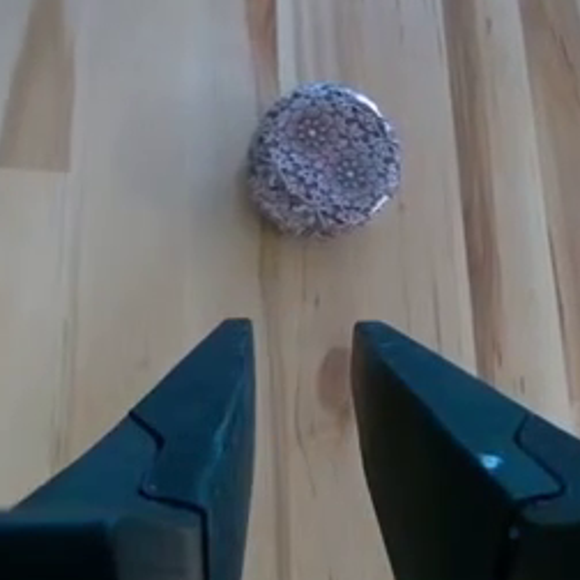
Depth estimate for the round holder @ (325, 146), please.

It's roughly 12.1 inches from the lens.

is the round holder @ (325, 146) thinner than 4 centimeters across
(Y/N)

N.

